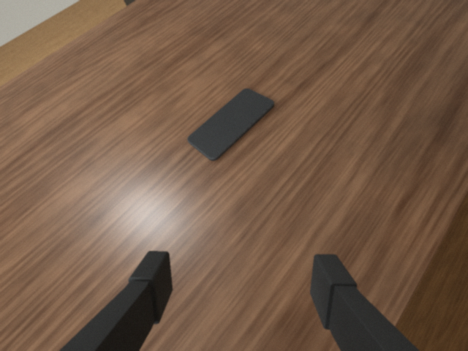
Relative to the jaws and in their own frame, the phone near x=229, y=123 is 2.0 centimetres left, 6.8 centimetres up and 27.7 centimetres forward.
Point x=336, y=186 is located 21.9 centimetres from the end effector's fingertips.
Right now, point x=101, y=250 is 27.8 centimetres from the gripper tips.
The distance from the camera to point x=274, y=254 is 24.9 centimetres.
To line up with point x=274, y=254, the gripper must shift right.
